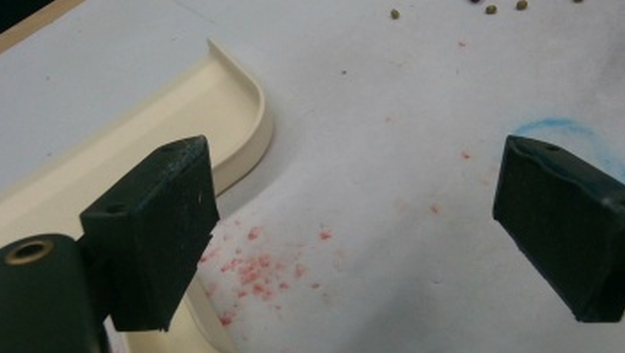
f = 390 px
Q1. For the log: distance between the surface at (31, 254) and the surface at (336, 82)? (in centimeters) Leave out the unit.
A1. 16.5

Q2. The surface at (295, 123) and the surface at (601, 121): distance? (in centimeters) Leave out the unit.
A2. 13.7

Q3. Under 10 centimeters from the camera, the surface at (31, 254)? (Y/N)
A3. Y

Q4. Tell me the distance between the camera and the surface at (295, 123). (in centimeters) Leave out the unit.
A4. 20.1

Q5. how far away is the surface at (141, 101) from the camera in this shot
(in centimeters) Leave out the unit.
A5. 24.4

